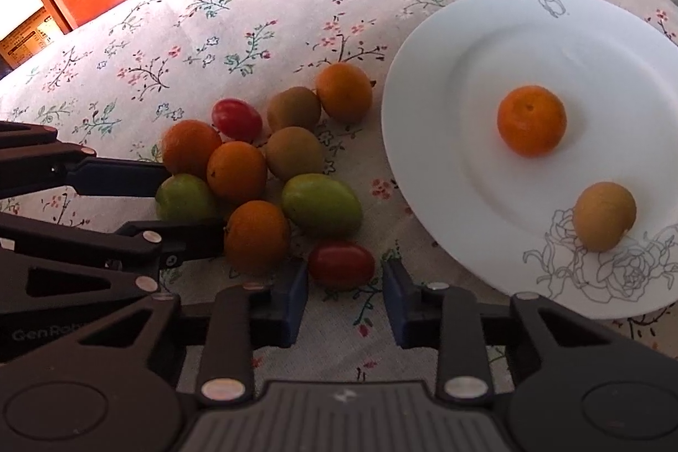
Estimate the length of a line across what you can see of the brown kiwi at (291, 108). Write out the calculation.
Actual size ≈ 2.7 cm
Edges: (267, 109), (320, 108)
Size in pixels = √((320 - 267)² + (109 - 108)²) = 53 px
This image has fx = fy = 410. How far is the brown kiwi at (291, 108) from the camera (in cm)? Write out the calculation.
Distance from the camera = focal length · actual size / size in pixels = 410 · 2.7 / 53 = 20.9 cm
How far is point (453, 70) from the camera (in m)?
0.210
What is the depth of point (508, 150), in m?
0.185
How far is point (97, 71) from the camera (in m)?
0.275
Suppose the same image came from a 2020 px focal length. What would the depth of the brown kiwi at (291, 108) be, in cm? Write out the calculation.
Distance from the camera = focal length · actual size / size in pixels = 2020 · 2.7 / 53 = 102.9 cm
